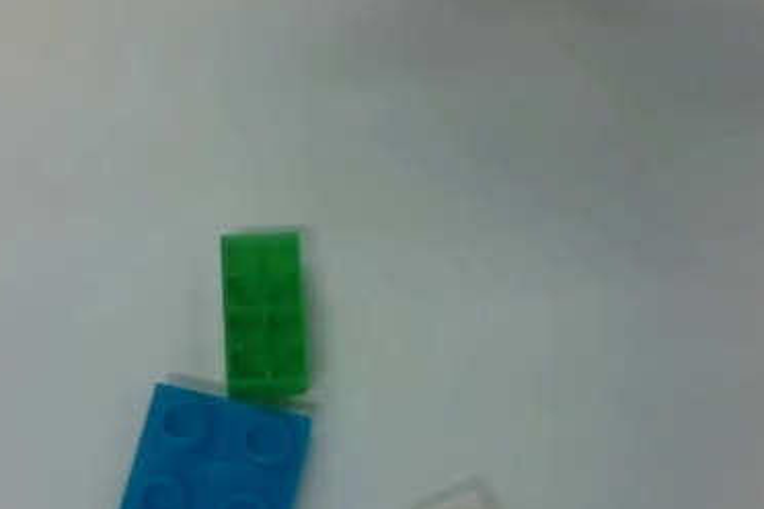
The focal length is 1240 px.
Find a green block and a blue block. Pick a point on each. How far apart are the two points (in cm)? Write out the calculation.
Green block: pixel (259, 261), depth ≈ 24.4 cm
Blue block: pixel (218, 464), depth ≈ 23.0 cm
Difference across the image ≈ 4.0 cm
Depth difference = 24.4 - 23.0 = 1.4 cm
Distance = √(difference across the image² + depth difference²) = √(4.0² + 1.4²) = 4.2 cm
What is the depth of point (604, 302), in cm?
25.2
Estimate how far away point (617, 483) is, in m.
0.239
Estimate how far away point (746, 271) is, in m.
0.255
